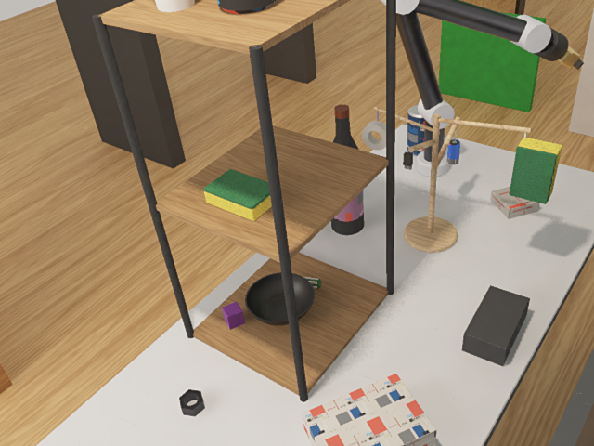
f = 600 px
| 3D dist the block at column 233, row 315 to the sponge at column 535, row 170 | 61.1 centimetres |
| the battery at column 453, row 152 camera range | 131.1 centimetres |
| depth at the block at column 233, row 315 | 114.3 centimetres |
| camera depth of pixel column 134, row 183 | 279.8 centimetres |
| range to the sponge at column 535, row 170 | 107.1 centimetres |
